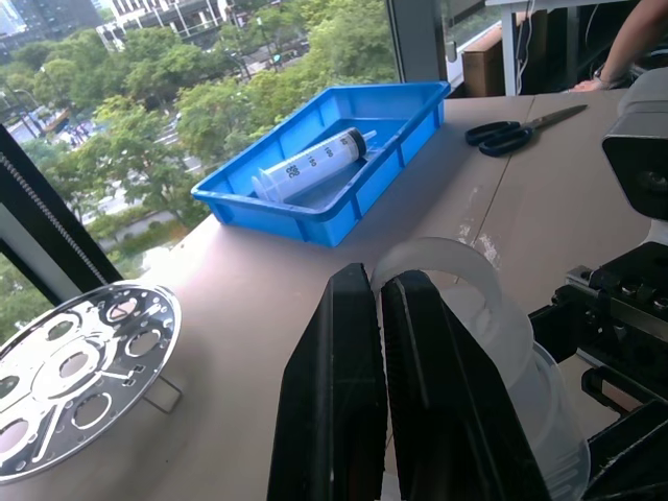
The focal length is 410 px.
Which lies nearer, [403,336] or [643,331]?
[403,336]

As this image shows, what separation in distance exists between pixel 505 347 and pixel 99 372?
0.326 metres

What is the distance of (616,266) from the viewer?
5.30 inches

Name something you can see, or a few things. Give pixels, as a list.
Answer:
- white plunger ring [445, 268]

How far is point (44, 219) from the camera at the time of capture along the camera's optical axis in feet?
1.683

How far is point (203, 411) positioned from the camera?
32.5cm

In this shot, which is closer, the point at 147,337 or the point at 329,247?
the point at 147,337

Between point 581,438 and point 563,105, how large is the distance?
21.98 inches

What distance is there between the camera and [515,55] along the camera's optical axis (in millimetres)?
1010

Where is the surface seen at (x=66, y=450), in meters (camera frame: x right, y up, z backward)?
(-0.179, -0.134, -0.276)

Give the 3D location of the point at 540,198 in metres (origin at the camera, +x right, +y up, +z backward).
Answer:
(0.207, 0.052, -0.416)

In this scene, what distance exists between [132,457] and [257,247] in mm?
244

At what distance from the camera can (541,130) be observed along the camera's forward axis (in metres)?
0.517

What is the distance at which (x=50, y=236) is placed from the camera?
1.708 feet

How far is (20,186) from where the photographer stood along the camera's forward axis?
48.2 centimetres

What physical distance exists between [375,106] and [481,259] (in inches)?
22.50

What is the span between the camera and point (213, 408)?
0.324 m
